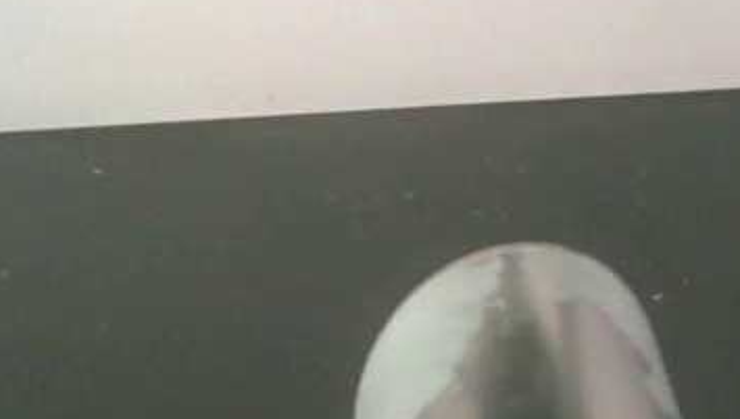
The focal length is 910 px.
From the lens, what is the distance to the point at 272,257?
20.87 inches

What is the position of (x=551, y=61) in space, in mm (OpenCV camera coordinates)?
(125, -102, 610)

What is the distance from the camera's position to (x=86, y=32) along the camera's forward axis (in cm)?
62.5

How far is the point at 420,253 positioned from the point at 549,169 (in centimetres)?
10.5

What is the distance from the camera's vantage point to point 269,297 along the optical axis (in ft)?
1.657

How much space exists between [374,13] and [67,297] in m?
0.254

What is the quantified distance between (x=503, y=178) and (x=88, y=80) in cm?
29.7

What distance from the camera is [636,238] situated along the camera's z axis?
498 millimetres

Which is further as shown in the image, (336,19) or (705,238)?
(336,19)

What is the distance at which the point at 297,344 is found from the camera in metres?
0.476

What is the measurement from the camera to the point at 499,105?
0.614 metres

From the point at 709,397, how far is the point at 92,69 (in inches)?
17.98

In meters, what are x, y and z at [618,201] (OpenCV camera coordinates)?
(0.148, -0.005, 0.524)

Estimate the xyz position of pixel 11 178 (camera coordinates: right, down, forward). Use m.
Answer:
(-0.228, -0.020, 0.621)

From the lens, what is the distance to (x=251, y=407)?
0.451 m

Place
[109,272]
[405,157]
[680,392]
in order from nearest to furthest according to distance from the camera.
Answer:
[680,392] < [109,272] < [405,157]

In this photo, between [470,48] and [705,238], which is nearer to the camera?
[705,238]

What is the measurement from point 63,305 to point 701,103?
413mm

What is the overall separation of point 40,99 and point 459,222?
32.1 cm

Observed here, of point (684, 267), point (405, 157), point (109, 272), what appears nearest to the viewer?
point (684, 267)

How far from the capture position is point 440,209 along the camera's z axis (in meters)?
0.539

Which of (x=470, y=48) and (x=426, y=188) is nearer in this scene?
(x=426, y=188)

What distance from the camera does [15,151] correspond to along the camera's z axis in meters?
0.645
